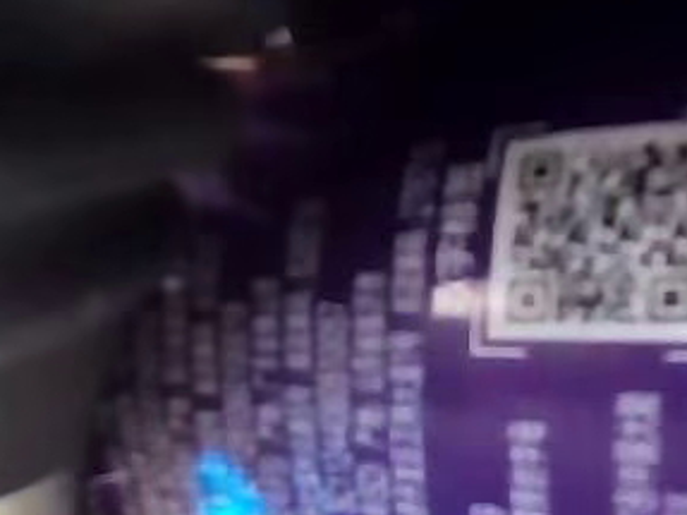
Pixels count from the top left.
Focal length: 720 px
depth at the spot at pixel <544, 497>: 2.2 in
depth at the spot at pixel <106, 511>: 3.0 in
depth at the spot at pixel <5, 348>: 2.3 in
